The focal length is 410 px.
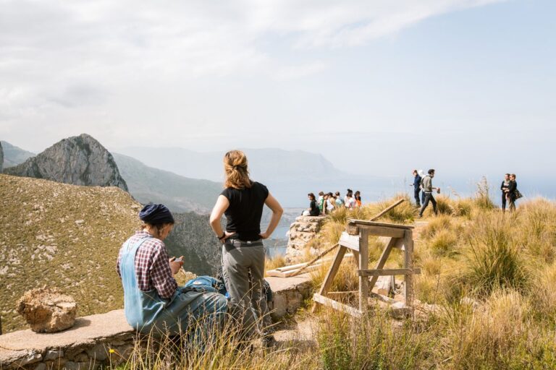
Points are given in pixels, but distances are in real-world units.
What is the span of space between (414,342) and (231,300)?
1.75 meters

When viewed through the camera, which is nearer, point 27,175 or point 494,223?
point 494,223

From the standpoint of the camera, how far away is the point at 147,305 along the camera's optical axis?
354 cm

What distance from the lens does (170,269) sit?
142 inches

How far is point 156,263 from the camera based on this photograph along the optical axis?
345cm

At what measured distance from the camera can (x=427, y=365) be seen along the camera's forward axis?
374 cm

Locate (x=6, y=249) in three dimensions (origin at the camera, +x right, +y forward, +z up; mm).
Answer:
(-18096, 27656, -4325)

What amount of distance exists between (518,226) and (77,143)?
81640 millimetres

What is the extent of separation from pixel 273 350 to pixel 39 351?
1.99m

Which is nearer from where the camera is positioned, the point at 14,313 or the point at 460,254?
the point at 460,254

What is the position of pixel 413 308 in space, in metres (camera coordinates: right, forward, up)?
(1.60, 4.90, -1.47)

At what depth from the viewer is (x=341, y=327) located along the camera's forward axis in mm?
3842

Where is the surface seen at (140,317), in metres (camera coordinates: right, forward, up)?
(-1.19, 3.59, -1.15)

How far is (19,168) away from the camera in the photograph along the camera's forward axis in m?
66.9

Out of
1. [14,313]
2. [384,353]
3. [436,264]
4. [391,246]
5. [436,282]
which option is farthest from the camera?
[14,313]

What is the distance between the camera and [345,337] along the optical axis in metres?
3.65

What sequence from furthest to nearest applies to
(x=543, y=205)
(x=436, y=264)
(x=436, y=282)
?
1. (x=543, y=205)
2. (x=436, y=264)
3. (x=436, y=282)

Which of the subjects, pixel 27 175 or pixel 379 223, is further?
pixel 27 175

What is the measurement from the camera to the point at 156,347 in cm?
378

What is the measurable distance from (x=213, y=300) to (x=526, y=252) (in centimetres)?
676

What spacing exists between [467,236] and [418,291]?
405 centimetres

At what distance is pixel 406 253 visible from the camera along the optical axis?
16.6 ft

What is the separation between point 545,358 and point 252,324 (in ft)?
8.89
